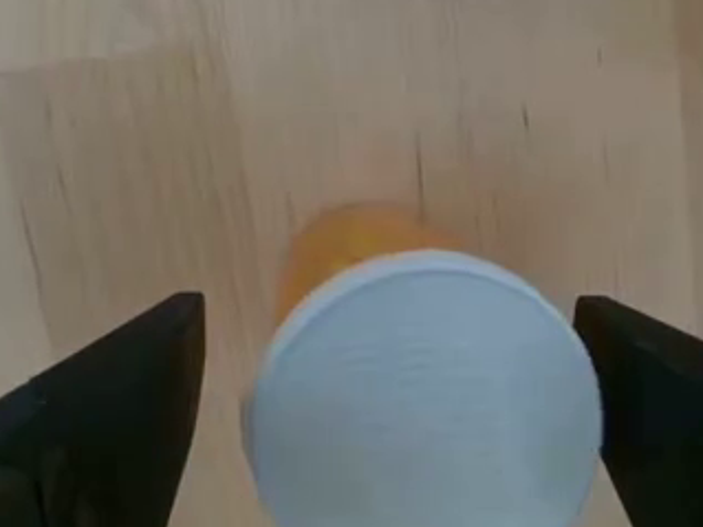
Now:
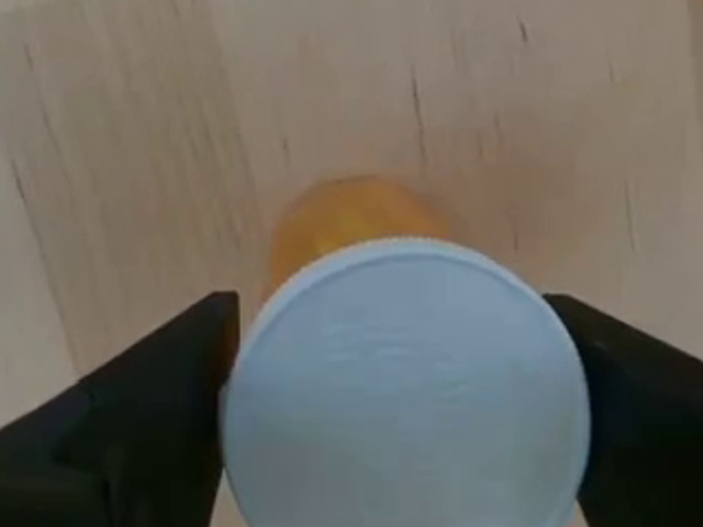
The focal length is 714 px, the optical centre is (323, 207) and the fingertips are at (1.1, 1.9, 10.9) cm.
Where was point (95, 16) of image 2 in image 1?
[116, 74]
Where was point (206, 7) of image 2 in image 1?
[224, 75]
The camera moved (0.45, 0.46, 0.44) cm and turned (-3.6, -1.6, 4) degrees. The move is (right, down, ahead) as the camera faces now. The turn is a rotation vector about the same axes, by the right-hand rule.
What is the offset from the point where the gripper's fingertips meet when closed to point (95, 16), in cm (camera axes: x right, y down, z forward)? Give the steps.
Same point in image 1: (116, 74)
Lens distortion: small
With the camera's turn undone = (116, 74) rotated by (3.6, 1.6, -4) degrees = (125, 43)
Parallax in x = 125 - 95 = 30 px
Pixels from centre = 125 - 323 = -198 px
Depth = (focal length × move right - pixels from centre × move ahead) / parallax = (714 × 0.45 - (-198) × 0.44) / 30 = (321.3 - (-87.12)) / 30 = 408.42 / 30 = 13.6 cm
Right of the camera = (x - centre x) × depth / focal length = (95 - 323) × 13.6 / 714 = -4.3 cm
Down from the camera = (y - centre y) × depth / focal length = (16 - 207) × 13.6 / 714 = -3.6 cm
From the fingertips = (right, down, depth) - fingertips = (-4.3, -3.6, 13.6) - (1.1, 1.9, 10.9) = (-5.4, -5.5, 2.7) cm
Between the fingers? no
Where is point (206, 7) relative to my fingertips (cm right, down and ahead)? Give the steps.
Same point in image 1: (224, 75)
Lens distortion: small
With the camera's turn undone = (224, 75) rotated by (3.6, 1.6, -4) degrees = (232, 35)
Parallax in y = 35 - 7 = 28 px
Pixels from centre = 35 - 207 = -172 px
Depth = (focal length × move down - pixels from centre × move ahead) / parallax = (714 × 0.46 - (-172) × 0.44) / 28 = (328.44 - (-75.68)) / 28 = 404.12 / 28 = 14.4 cm
Right of the camera = (x - centre x) × depth / focal length = (206 - 323) × 14.4 / 714 = -2.4 cm
Down from the camera = (y - centre y) × depth / focal length = (7 - 207) × 14.4 / 714 = -4.0 cm
From the fingertips = (right, down, depth) - fingertips = (-2.4, -4.0, 14.4) - (1.1, 1.9, 10.9) = (-3.5, -5.9, 3.5) cm
Between the fingers? no
